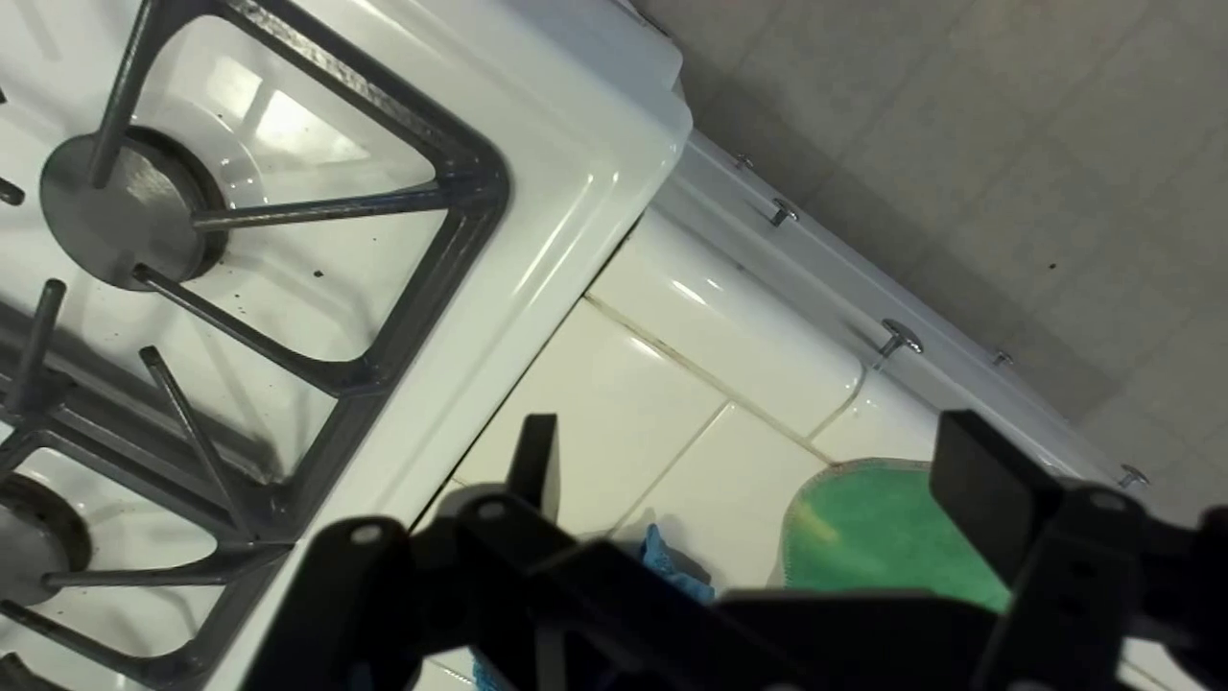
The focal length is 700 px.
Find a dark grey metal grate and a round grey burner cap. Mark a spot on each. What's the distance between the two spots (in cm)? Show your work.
Dark grey metal grate: at (79, 411), depth: about 33.7 cm
Round grey burner cap: at (121, 224), depth: about 30.0 cm
Offset across the image: about 9.5 cm
Depth offset = 33.7 - 30.0 = 3.7 cm
Distance = sqrt(offset across the image^2 + depth offset^2) = sqrt(9.5^2 + 3.7^2) = 10.2 cm
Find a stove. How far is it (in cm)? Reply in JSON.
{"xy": [318, 217], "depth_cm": 26.9}
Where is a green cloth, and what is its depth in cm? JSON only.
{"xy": [871, 536], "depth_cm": 33.4}
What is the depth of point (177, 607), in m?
0.40
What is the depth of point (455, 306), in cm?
30.9
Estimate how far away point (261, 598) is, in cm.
38.3
